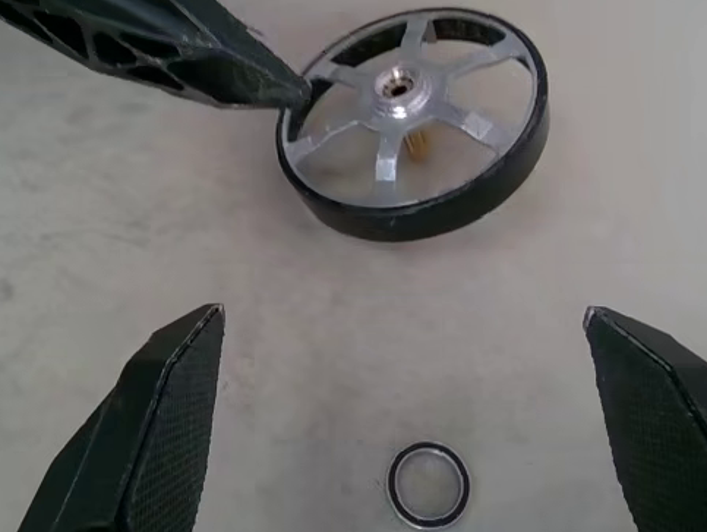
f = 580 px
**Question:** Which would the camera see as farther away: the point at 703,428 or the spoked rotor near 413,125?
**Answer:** spoked rotor near 413,125

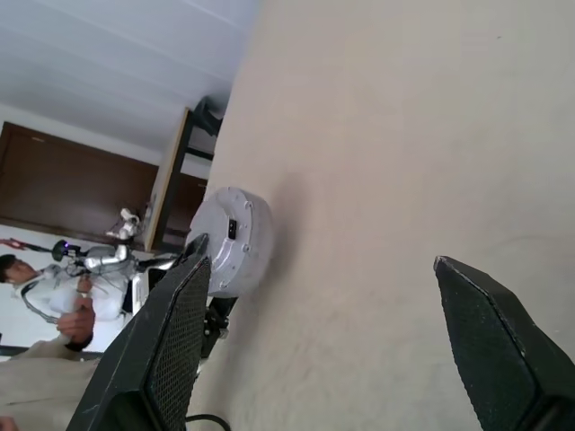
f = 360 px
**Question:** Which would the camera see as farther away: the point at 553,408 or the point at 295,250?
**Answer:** point at 295,250

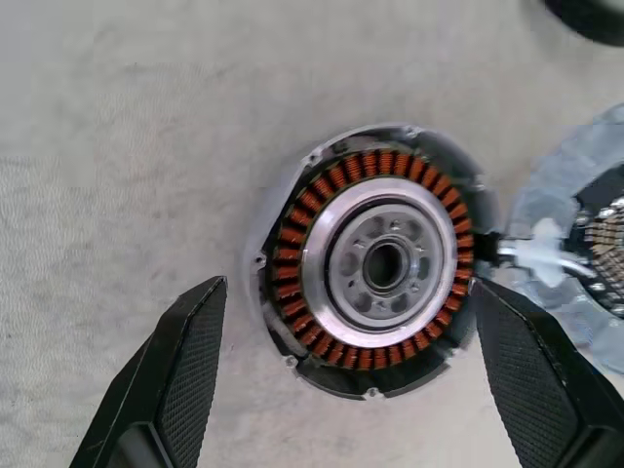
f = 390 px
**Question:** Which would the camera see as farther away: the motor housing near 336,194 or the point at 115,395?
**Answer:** motor housing near 336,194

